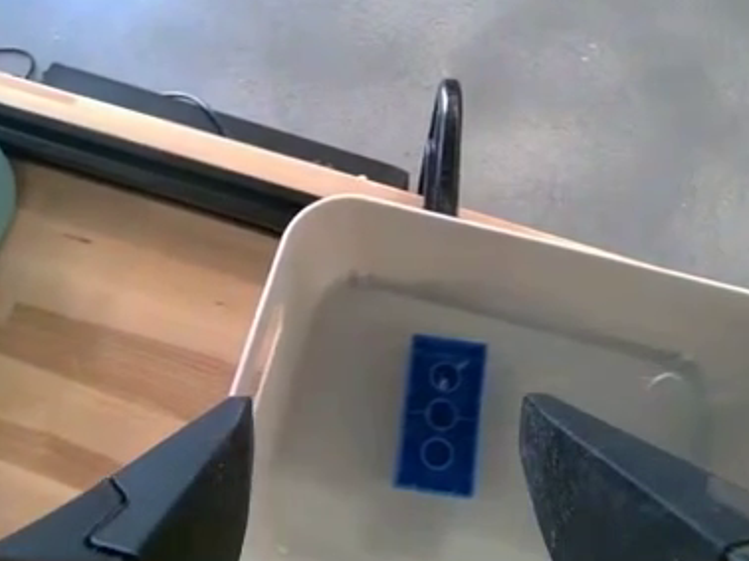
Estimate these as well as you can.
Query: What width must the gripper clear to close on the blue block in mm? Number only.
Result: 32
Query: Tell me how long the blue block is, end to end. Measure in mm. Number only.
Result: 66
